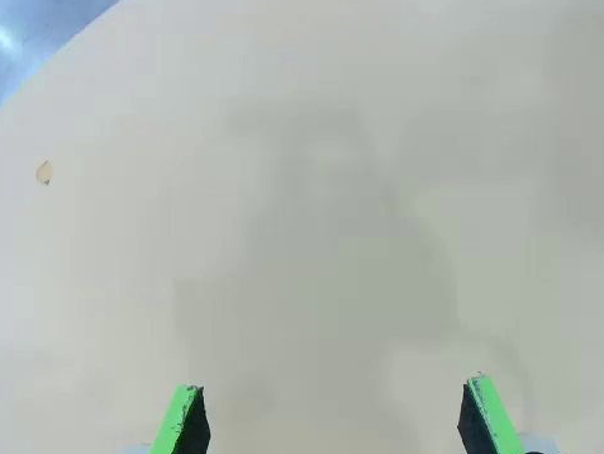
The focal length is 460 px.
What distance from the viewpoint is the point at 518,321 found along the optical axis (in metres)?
0.23

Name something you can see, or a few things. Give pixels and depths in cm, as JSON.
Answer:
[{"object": "tan table", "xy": [352, 143], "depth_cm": 26.9}]

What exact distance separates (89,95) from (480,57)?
27.7cm

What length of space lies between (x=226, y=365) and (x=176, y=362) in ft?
0.10

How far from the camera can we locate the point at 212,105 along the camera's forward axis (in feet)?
0.95

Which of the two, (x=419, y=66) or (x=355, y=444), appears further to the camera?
(x=419, y=66)

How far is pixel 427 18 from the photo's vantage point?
27.9 centimetres

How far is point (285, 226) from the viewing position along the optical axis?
26.5 centimetres

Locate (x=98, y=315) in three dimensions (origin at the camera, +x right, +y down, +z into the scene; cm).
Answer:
(-13.4, 5.5, 27.6)

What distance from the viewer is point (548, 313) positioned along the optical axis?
22.9 cm

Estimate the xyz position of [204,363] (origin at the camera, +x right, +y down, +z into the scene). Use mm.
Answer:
(-58, 79, 258)

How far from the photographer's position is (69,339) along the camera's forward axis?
0.28 meters

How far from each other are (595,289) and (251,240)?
205 mm

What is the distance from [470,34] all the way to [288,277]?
19.6 centimetres

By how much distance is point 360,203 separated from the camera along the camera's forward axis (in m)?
0.26

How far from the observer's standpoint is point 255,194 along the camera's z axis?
27.3 centimetres

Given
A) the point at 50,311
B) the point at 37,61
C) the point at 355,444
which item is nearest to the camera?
the point at 355,444

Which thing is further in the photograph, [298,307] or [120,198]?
[120,198]
